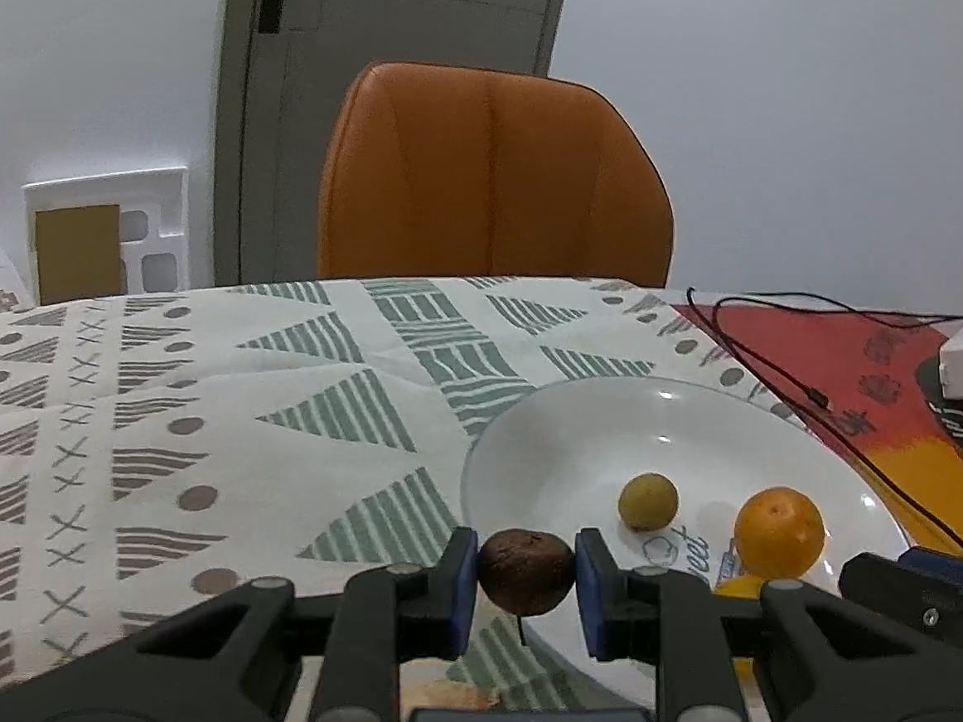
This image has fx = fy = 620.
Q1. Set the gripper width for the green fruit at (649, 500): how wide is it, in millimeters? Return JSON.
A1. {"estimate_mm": 27}

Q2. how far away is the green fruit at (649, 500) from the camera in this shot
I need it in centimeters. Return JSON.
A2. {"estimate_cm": 26.5}

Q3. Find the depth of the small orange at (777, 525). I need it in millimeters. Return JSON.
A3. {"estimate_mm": 244}

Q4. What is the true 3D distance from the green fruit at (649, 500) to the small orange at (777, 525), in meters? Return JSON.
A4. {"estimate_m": 0.058}

